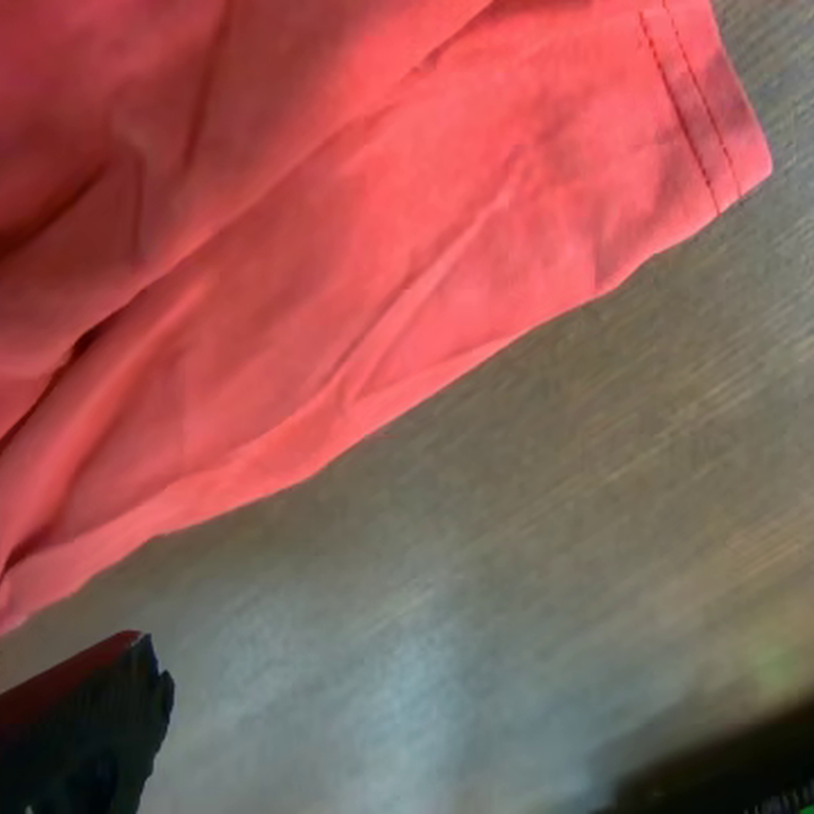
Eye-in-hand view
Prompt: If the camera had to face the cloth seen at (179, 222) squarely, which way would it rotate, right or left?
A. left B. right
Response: A.

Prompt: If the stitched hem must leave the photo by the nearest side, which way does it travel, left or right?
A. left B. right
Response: B.

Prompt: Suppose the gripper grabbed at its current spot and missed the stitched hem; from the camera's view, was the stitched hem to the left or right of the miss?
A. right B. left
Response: A.

